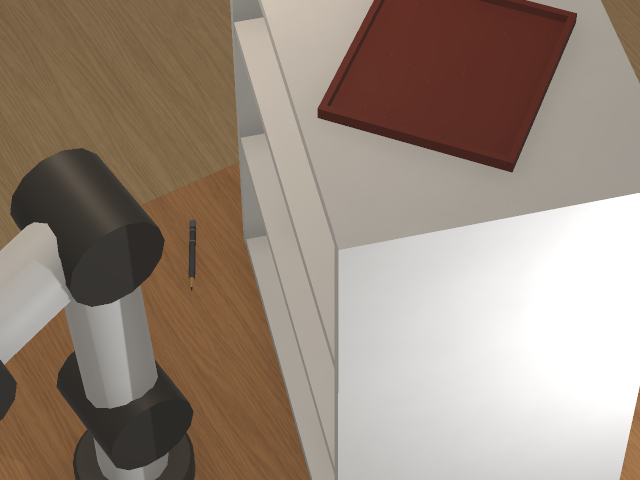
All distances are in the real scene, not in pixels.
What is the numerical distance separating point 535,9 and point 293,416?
2.101 feet

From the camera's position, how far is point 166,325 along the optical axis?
236.0 cm

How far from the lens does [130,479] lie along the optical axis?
216.4cm

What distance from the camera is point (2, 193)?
330.5 centimetres

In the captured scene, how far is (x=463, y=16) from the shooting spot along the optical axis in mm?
1861

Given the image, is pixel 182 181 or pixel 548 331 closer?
pixel 548 331

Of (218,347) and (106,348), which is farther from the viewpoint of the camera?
(218,347)

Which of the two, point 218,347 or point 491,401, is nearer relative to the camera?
point 491,401

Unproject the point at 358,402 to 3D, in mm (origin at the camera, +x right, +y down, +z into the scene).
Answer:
(37, 157, 1879)

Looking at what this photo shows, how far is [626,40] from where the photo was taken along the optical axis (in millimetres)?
3524

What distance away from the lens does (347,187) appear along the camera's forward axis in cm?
173.2

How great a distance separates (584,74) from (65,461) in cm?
79.7

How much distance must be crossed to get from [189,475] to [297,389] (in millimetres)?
176

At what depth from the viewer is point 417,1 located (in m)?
1.88

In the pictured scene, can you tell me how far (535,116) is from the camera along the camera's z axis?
5.839 ft

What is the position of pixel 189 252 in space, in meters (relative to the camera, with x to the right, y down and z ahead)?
(-0.162, 0.016, 2.424)

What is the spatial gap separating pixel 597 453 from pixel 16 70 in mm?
1733
